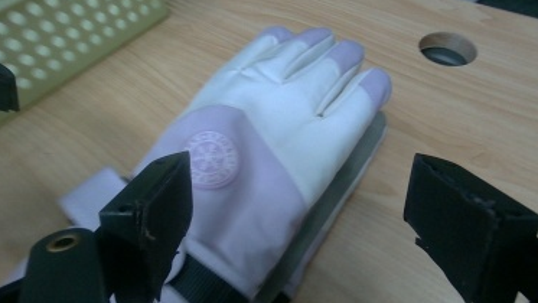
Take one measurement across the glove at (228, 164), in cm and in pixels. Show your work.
Real span ≈ 8.4 cm
Opposite edges: (170, 125), (303, 215)
Span in pixels = √((303 − 170)² + (215 − 125)²) = 161 px
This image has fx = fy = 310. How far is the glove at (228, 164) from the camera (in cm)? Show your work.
Distance from the camera = focal length × real span ÷ span in pixels = 310 × 8.4 ÷ 161 = 16.2 cm
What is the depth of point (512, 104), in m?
0.246
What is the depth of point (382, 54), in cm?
29.2
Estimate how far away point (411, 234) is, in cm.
19.5
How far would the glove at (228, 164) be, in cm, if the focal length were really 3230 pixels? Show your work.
Distance from the camera = focal length × real span ÷ span in pixels = 3230 × 8.4 ÷ 161 = 168.5 cm
